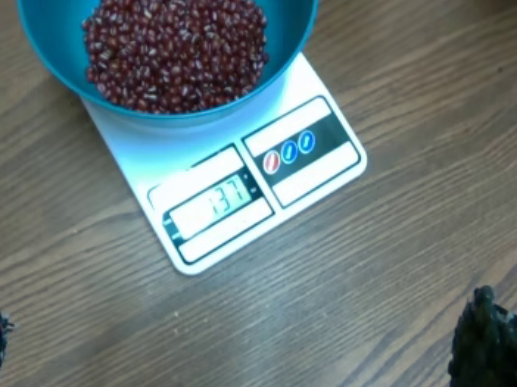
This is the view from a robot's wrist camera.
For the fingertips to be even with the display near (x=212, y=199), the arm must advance 20 cm.
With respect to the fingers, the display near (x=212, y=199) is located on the left.
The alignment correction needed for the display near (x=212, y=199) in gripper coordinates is 2 cm left and 10 cm down.
